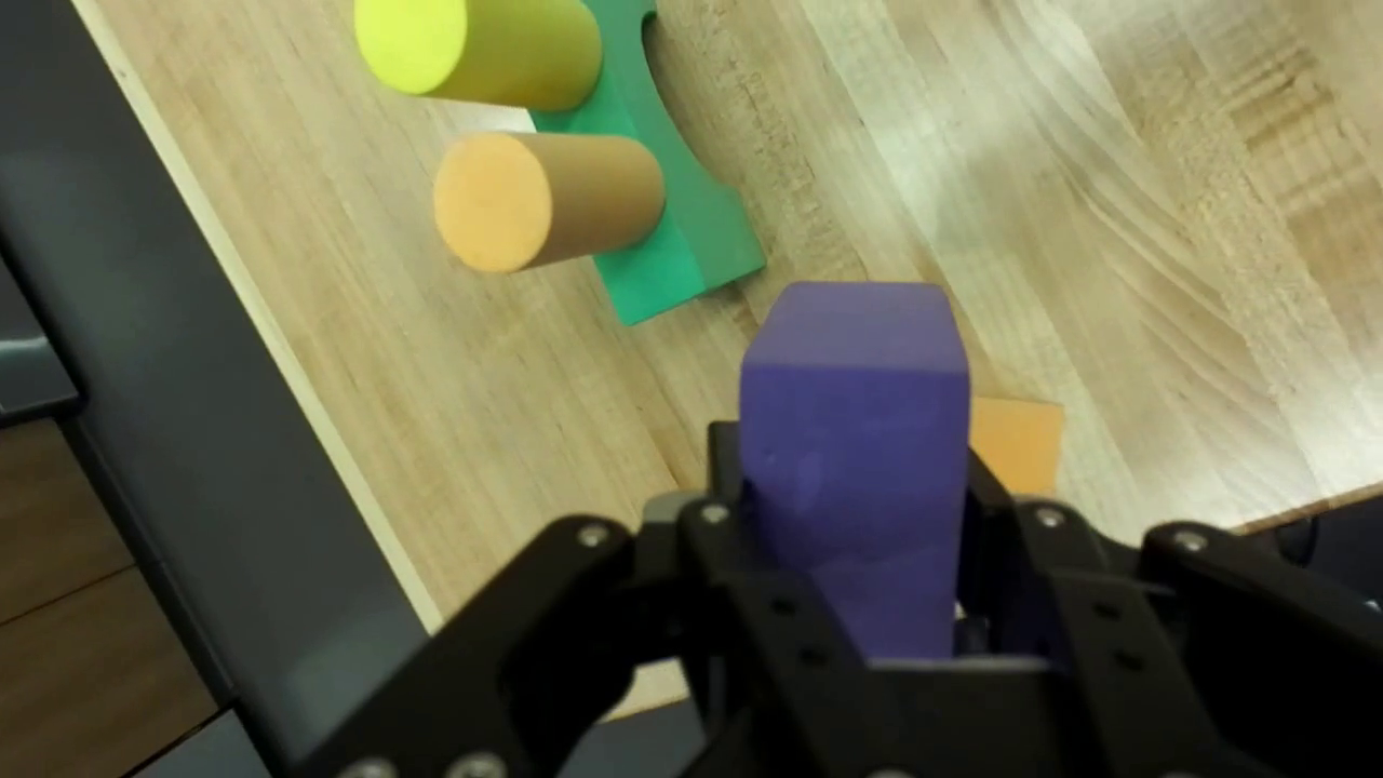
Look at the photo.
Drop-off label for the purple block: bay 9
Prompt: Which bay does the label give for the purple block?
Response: Bay 9

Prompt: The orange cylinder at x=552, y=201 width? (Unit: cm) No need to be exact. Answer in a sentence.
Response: For the orange cylinder at x=552, y=201, the width is 4 centimeters.

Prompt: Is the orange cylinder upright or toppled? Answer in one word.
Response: Upright

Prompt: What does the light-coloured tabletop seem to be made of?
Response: Wood

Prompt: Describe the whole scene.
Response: A black gripper holds a purple block above a pale wood-grained tabletop. A yellow cylinder and an orange cylinder stand on a green arch-shaped block, and part of an orange piece shows behind the purple block. A dark surface runs along the left side.

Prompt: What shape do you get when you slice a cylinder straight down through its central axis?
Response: The slice is a rectangle.

